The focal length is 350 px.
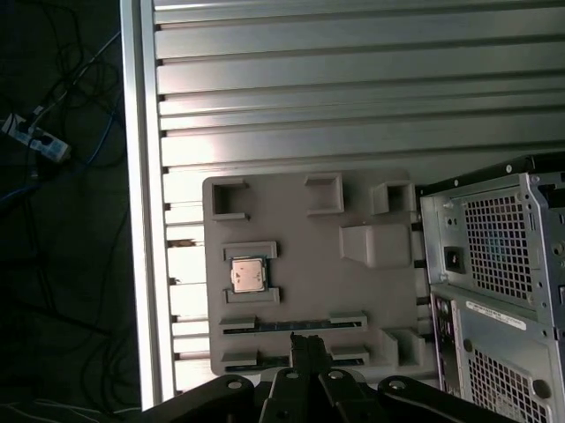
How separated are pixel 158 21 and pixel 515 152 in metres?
0.42

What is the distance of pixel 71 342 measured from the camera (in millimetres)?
1178

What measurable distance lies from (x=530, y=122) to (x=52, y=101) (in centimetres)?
139.5

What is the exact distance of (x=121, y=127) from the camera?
121.1cm

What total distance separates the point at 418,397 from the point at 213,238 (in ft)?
0.96

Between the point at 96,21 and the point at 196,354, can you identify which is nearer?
the point at 196,354

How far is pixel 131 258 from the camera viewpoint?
1.19 metres

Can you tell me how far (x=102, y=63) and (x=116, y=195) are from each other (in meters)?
0.47

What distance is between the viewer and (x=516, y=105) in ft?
1.25

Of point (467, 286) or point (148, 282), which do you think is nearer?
point (467, 286)

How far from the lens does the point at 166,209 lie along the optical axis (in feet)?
1.23

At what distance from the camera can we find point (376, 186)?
1.214 ft

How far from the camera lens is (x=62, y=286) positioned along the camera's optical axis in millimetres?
1183

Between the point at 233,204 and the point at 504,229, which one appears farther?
the point at 233,204

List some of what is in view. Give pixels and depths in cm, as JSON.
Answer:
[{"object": "cpu", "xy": [248, 276], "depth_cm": 35.1}, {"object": "grey moulded holder plate", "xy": [291, 239], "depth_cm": 36.6}, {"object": "ribbed aluminium worktop", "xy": [353, 88], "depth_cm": 38.0}]

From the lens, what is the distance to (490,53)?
38.3cm

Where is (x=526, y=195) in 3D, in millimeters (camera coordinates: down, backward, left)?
(-13, -211, -149)

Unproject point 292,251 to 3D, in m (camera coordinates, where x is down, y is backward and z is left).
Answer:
(0.037, -0.365, -0.010)
